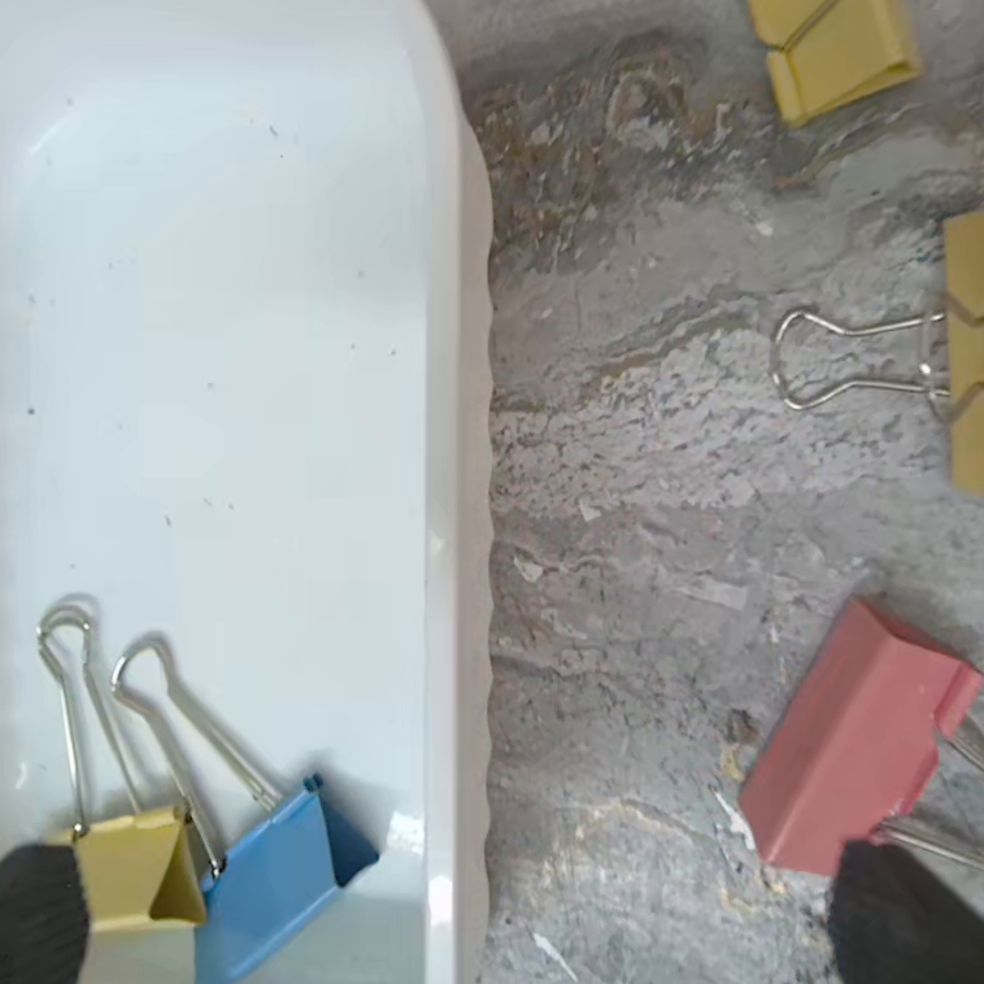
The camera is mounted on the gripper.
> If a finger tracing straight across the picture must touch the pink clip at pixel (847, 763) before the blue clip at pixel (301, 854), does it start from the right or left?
right
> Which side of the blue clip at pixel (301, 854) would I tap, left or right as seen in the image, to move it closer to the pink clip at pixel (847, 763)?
left
